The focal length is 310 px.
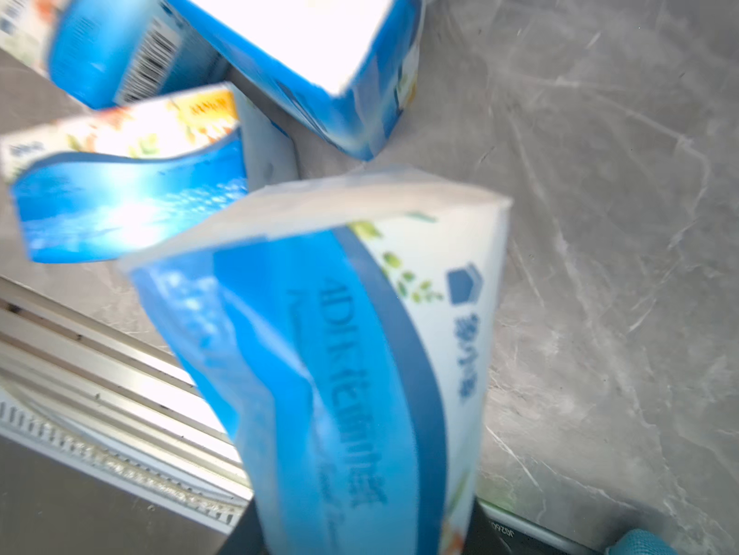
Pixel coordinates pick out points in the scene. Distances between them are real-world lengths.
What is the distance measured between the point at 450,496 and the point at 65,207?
21.8 centimetres

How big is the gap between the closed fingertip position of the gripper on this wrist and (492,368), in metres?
0.18

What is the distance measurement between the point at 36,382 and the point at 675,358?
54.4cm

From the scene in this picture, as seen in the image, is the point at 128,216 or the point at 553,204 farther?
the point at 553,204

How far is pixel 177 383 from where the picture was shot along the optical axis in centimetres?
27.9

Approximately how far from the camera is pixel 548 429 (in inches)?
10.04

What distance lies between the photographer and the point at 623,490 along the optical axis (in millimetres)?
258

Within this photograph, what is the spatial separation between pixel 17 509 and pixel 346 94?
0.49 m

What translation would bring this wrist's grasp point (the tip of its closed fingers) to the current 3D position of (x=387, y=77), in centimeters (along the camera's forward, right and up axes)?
(4.0, 0.9, 13.1)

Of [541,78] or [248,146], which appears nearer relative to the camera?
[248,146]

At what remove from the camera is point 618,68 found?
0.21 meters

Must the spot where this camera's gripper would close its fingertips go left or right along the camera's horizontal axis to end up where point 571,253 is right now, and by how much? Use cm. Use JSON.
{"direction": "right", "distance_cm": 15.0}

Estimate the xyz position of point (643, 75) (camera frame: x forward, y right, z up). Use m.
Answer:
(0.210, 0.185, 0.127)

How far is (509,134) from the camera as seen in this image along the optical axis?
22.2 centimetres

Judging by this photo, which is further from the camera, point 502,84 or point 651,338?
point 651,338

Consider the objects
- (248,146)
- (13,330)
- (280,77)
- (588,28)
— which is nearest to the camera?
(280,77)

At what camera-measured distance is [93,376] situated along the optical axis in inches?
11.25

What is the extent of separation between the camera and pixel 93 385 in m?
0.28

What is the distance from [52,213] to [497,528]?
382mm

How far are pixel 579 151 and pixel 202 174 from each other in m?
0.24

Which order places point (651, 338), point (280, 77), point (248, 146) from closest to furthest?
point (280, 77) → point (248, 146) → point (651, 338)

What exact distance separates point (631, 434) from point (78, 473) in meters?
0.49

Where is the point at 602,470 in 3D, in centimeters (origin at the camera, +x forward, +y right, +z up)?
(25.7, 18.8, -14.5)

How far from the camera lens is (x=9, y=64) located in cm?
24.2

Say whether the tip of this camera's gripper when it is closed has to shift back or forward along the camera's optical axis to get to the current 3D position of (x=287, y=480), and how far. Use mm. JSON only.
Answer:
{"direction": "back", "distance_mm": 35}

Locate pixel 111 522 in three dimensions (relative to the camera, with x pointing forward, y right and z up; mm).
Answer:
(305, -254, -224)

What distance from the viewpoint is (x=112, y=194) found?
159 mm
